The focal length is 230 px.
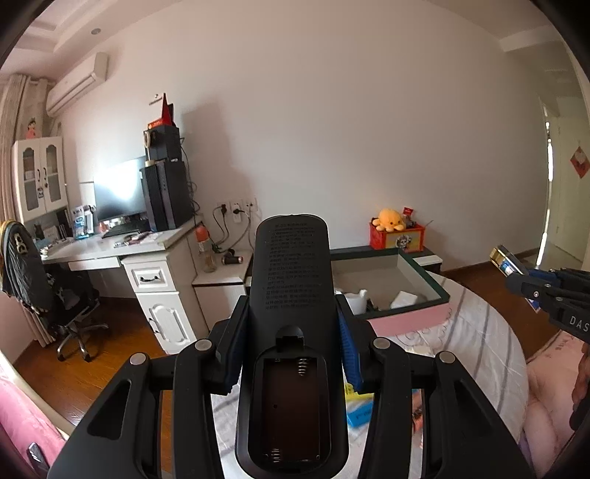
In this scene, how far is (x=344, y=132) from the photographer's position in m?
1.270

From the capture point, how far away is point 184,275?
3.538ft

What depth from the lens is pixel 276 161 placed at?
1321mm

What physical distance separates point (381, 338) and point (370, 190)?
145.0 centimetres

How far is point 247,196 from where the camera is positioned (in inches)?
54.60

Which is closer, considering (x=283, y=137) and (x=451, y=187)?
(x=283, y=137)

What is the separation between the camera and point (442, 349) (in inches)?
10.57

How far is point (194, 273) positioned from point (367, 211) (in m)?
1.148

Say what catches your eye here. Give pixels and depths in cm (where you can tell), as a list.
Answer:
- blue box [503,260]
- black remote control [291,265]: 11.8 cm

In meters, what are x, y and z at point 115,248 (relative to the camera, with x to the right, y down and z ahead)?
(-0.893, 0.032, 0.920)

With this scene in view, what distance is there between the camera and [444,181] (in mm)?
1366

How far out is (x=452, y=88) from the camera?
1.119m

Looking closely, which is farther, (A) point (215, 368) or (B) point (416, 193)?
(B) point (416, 193)

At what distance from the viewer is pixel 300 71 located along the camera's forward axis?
113.3 centimetres

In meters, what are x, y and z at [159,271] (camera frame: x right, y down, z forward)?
(-0.614, 0.134, 0.943)

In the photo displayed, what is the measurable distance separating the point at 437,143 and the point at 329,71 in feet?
2.984

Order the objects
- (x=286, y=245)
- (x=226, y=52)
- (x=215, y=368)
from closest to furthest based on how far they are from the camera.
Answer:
(x=215, y=368) < (x=286, y=245) < (x=226, y=52)

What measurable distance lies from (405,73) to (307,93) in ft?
2.488
